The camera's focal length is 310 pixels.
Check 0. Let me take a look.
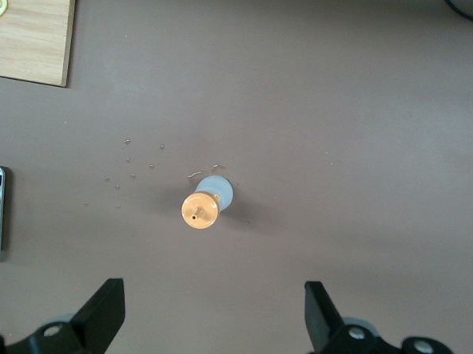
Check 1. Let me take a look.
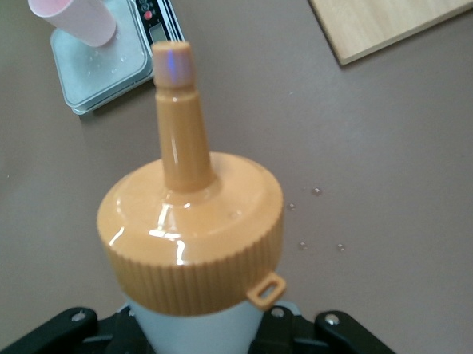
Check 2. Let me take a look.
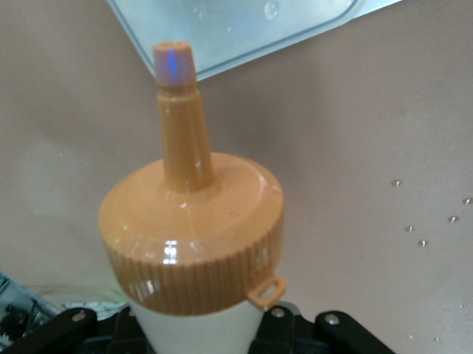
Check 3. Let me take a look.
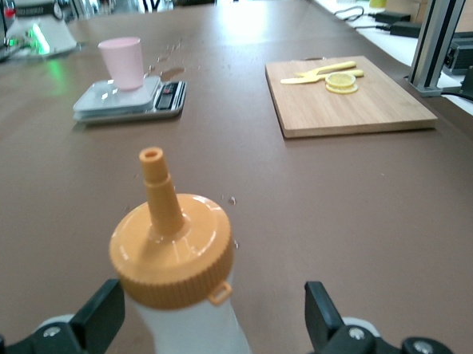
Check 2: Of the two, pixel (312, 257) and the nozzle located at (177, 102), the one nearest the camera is the nozzle located at (177, 102).
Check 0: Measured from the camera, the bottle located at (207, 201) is 44 centimeters away.
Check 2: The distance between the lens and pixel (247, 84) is 25 centimeters.
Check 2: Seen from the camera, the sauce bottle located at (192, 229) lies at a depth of 14 centimeters.
